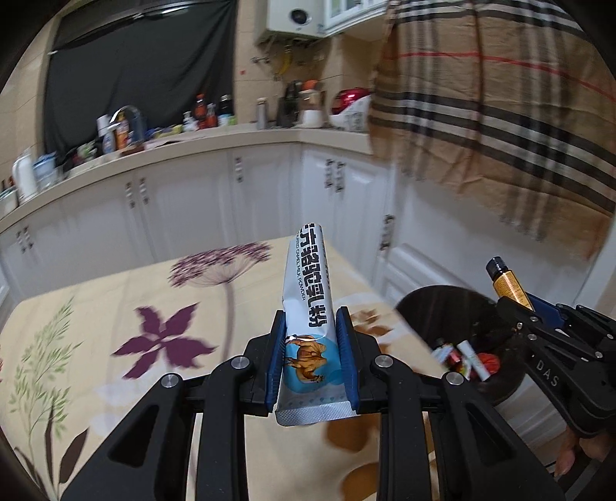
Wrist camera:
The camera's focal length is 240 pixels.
lens-to-point x=301, y=220 distance	127.0 cm.
camera depth of point x=235, y=115	128.7 cm.
point x=376, y=76 z-depth	43.7 cm.
point x=235, y=115 distance from point x=219, y=186	69.7 cm.
point x=307, y=441 z-depth	14.5 cm.
